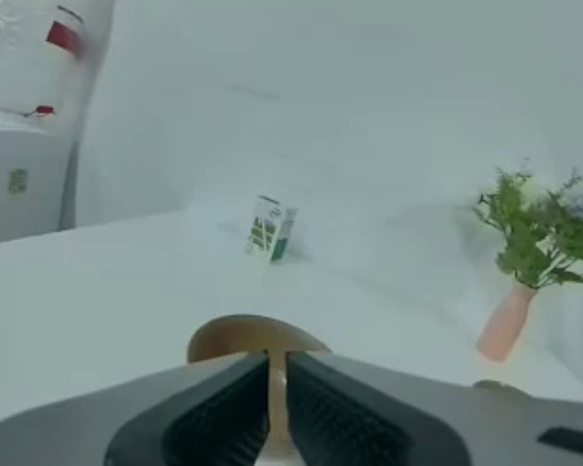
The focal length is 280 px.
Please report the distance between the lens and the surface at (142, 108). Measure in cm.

roughly 62.6 cm

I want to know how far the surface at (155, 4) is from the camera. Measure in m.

roughly 0.573 m

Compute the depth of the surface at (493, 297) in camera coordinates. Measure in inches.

roughly 20.9 in

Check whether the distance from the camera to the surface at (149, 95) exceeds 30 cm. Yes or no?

yes

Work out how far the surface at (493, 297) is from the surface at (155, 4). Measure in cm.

roughly 108.3 cm

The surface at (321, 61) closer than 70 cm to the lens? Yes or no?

yes

